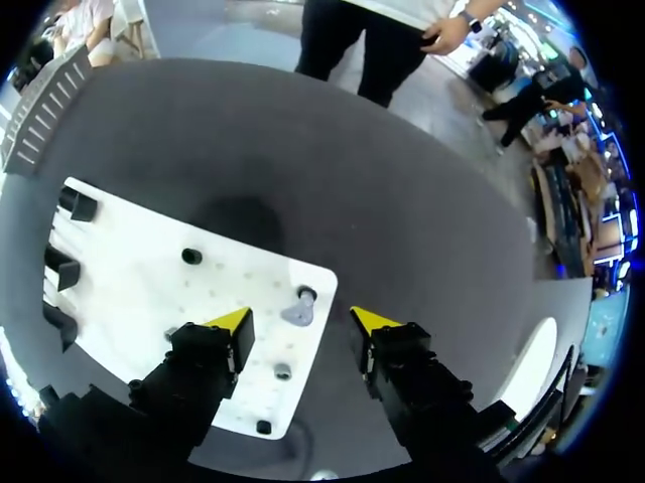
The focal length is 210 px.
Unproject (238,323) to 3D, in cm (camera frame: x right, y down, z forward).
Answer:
(-3.4, 4.1, 9.0)

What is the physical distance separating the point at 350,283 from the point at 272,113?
0.152 m

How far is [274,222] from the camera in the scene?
0.146 meters

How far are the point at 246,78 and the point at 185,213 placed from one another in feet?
0.470

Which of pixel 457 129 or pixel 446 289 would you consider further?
pixel 457 129

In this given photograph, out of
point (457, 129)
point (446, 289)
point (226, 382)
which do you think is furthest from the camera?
point (457, 129)

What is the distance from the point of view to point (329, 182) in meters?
0.158

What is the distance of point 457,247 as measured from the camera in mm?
170

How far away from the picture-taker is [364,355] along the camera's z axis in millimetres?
84

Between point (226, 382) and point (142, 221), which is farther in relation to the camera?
point (142, 221)

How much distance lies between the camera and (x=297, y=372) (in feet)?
0.422

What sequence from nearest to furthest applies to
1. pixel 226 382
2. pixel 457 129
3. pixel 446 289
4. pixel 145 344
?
pixel 226 382, pixel 145 344, pixel 446 289, pixel 457 129

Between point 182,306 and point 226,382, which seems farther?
point 182,306

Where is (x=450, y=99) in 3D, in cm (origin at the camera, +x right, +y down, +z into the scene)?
(115.2, -112.6, 119.9)

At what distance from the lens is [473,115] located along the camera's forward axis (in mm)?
1237

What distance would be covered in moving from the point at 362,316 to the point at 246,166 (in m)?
0.128

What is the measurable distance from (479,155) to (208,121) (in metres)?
1.755

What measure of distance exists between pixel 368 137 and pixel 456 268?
0.482 feet

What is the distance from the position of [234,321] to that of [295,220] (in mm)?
82

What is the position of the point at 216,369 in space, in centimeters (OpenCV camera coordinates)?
(-3.4, 4.9, 6.1)

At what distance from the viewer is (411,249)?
0.530ft

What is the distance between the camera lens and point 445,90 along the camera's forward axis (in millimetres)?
1211

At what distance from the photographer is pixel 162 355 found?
0.368 feet
